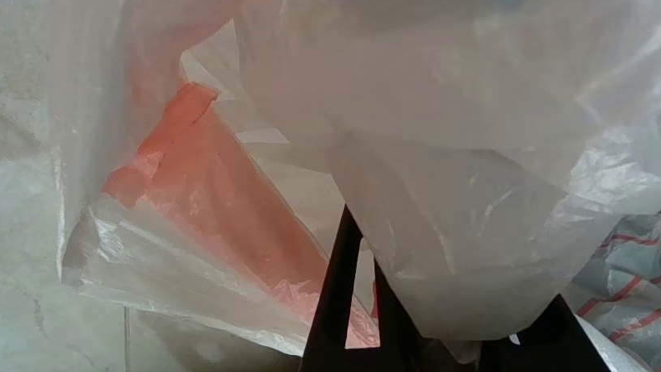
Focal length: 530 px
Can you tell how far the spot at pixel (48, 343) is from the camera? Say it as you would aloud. forty-seven centimetres
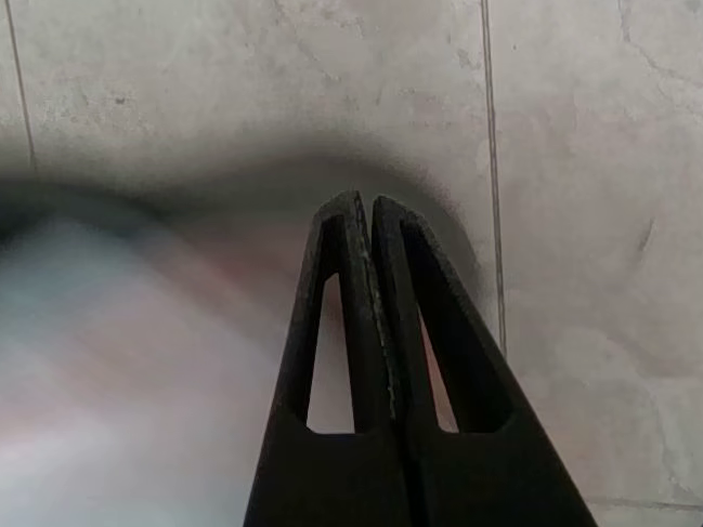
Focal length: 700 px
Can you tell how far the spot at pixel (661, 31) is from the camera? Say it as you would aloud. thirty-four centimetres
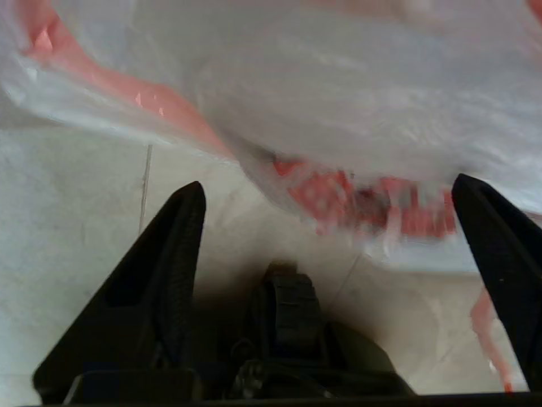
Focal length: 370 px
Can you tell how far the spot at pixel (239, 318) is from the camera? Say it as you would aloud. fifty-seven centimetres
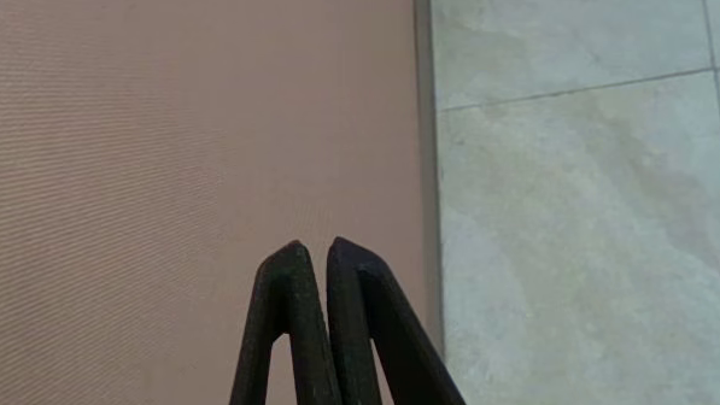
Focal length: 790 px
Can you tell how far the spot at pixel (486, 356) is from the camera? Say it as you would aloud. eighty-seven centimetres
